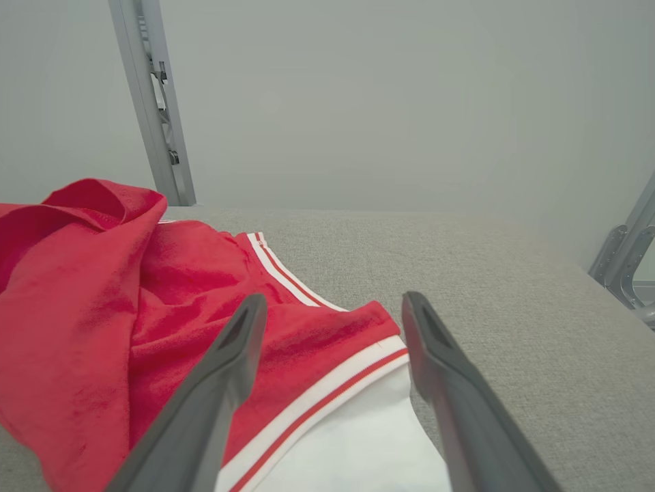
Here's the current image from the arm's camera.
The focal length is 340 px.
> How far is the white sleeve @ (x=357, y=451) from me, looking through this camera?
approx. 16.3 centimetres
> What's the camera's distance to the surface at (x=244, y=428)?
approx. 15.8 centimetres
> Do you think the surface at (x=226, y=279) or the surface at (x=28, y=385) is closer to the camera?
the surface at (x=28, y=385)
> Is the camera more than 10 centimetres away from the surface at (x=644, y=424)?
yes
